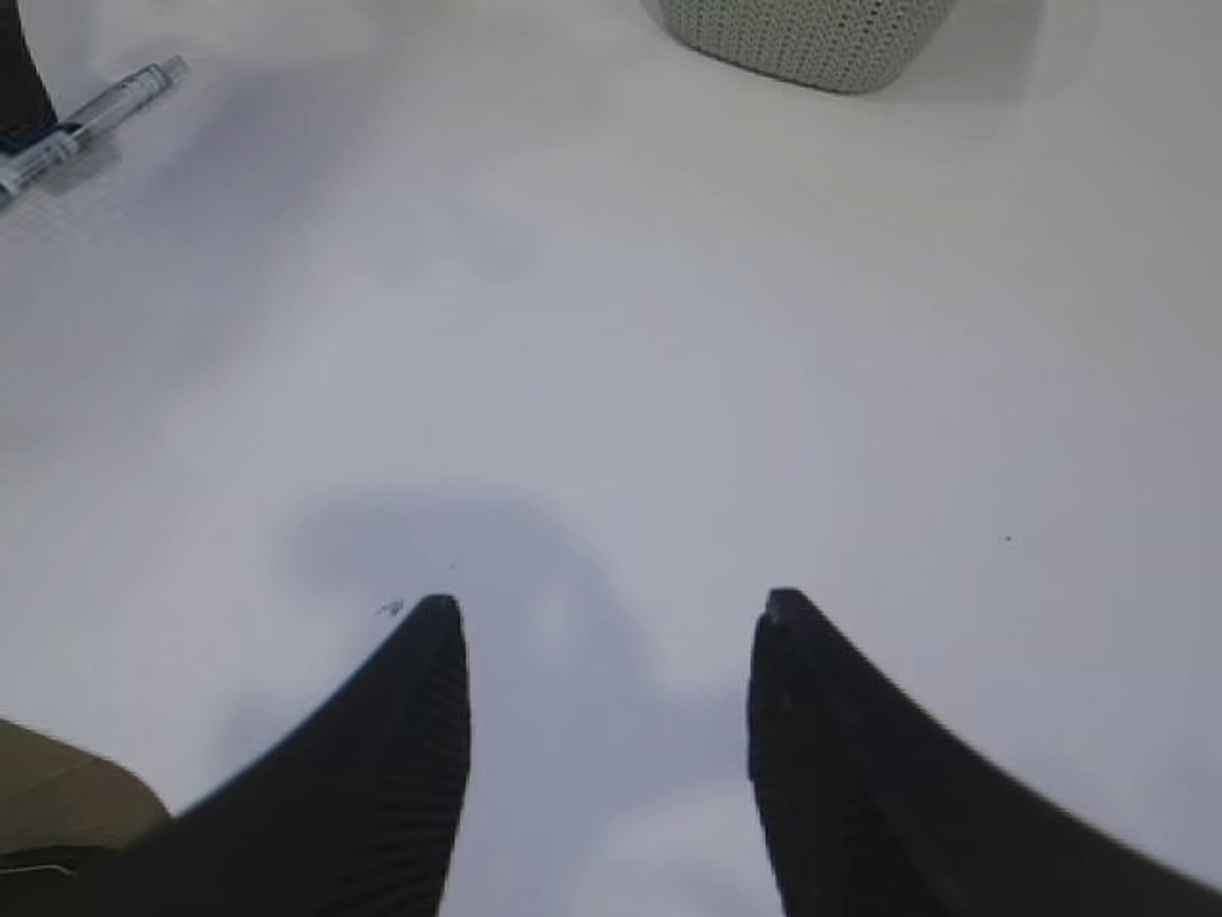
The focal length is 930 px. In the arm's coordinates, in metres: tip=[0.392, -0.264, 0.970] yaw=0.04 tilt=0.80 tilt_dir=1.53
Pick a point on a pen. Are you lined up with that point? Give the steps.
Pen: pixel (94, 115)
Going straight down, the gripper lands at: (547, 723)
Offset right in the image: about -0.192 m
Offset up in the image: about 0.249 m
Image right, in the arm's axes = (cos(yaw), sin(yaw)) = (cos(0.04), sin(0.04)) = (0.999, 0.040)
Image up, in the arm's axes = (-sin(yaw), cos(yaw)) = (-0.040, 0.999)
Move = offset right * image right + offset up * image up = -0.192 * (0.999, 0.040) + 0.249 * (-0.040, 0.999) = (-0.202, 0.241) m
Target = tip + move = (0.392, -0.264) + (-0.202, 0.241) = (0.190, -0.023) m
Length of the move = sqrt((-0.202)^2 + 0.241^2) = 0.314 m
Lined up (within 0.02 m)? 0.314 >= 0.02, so no
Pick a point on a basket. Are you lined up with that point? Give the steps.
Basket: pixel (802, 35)
Going straight down, the gripper lands at: (547, 723)
Offset right in the image: about 0.110 m
Offset up in the image: about 0.291 m
Image right, in the arm's axes = (cos(yaw), sin(yaw)) = (cos(0.04), sin(0.04)) = (0.999, 0.040)
Image up, in the arm's axes = (-sin(yaw), cos(yaw)) = (-0.040, 0.999)
Move = offset right * image right + offset up * image up = 0.110 * (0.999, 0.040) + 0.291 * (-0.040, 0.999) = (0.098, 0.295) m
Target = tip + move = (0.392, -0.264) + (0.098, 0.295) = (0.490, 0.031) m
Length of the move = sqrt(0.098^2 + 0.295^2) = 0.311 m
Lined up (within 0.02 m)? 0.311 >= 0.02, so no
